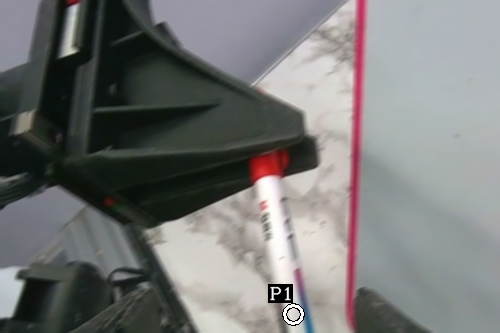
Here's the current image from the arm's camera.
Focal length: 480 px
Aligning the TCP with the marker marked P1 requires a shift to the right.
